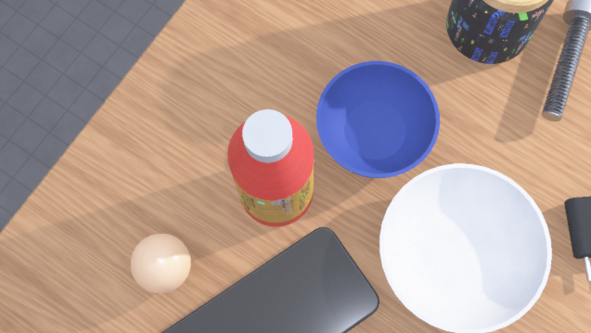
Work out how far the bowl @ column 465, row 249 is from the bolt @ column 570, row 56.
Answer: 173mm
Work out how far the spot at pixel column 191, row 58 is from the spot at pixel column 498, row 220.
Answer: 274mm
Work out how far the spot at pixel column 279, row 1 is from the spot at pixel column 277, row 208.
Answer: 200mm
Work out how far the spot at pixel column 404, row 58 is from the spot at pixel column 230, row 290.
Answer: 231mm
From the camera's viewpoint, is the spot at pixel column 404, row 58 closer in than the spot at pixel column 277, row 208? Answer yes or no.
Answer: no
